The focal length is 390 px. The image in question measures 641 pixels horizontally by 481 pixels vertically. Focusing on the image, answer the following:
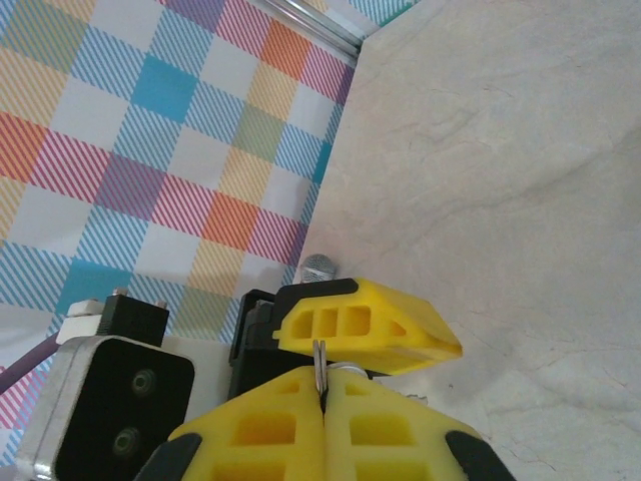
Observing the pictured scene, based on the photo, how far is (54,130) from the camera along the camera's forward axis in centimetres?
58.2

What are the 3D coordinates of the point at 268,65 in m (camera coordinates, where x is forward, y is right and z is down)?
(0.737, -0.088, -0.332)

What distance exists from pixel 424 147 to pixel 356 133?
188 mm

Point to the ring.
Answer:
(321, 360)

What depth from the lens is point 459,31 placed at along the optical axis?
19.94 inches

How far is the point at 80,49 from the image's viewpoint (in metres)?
0.595

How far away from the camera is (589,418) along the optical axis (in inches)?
10.33

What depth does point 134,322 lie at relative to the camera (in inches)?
5.26

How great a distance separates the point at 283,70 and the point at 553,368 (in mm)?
669

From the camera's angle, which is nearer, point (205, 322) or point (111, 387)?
point (111, 387)

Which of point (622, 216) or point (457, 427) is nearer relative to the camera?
point (457, 427)

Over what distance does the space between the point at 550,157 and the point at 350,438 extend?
1.182 feet

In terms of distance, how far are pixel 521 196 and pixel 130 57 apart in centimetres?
61.1

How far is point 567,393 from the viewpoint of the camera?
27.8cm

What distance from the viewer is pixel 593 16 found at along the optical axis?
349mm

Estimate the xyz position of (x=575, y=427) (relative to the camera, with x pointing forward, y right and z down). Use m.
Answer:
(0.268, 0.178, 0.127)

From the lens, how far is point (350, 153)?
65.7 cm

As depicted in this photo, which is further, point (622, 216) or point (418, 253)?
point (418, 253)
